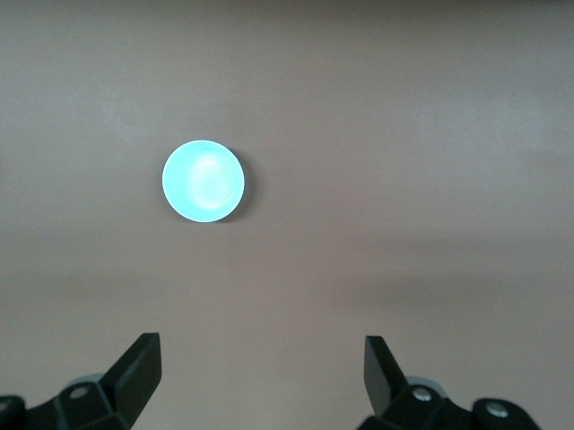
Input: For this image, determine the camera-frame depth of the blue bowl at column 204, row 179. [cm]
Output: About 55 cm
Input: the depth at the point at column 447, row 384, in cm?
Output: About 60 cm
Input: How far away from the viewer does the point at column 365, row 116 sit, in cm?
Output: About 54 cm
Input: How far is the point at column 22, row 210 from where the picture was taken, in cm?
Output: About 56 cm
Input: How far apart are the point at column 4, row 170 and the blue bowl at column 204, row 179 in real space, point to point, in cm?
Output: About 32 cm
